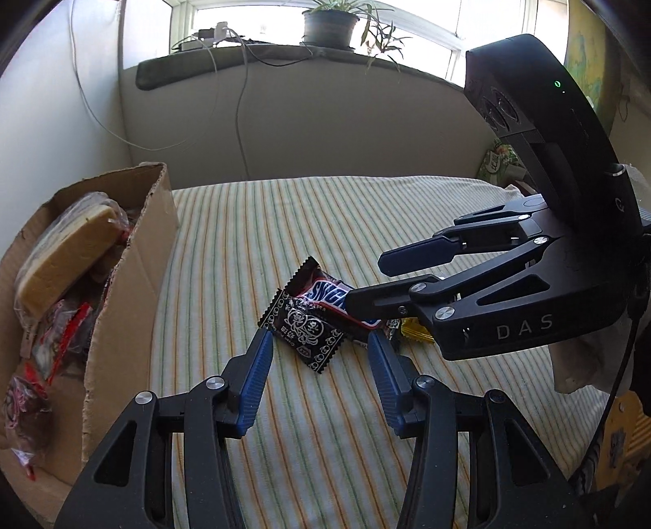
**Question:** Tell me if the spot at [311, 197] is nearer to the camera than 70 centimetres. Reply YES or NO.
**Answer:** YES

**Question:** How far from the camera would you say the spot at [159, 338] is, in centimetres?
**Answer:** 13.4

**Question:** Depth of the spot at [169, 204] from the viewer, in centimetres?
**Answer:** 18.0

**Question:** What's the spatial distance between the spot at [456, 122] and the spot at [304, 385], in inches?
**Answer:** 34.6

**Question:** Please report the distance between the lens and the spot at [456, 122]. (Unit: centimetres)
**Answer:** 63.6

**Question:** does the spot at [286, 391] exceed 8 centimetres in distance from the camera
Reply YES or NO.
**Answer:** YES

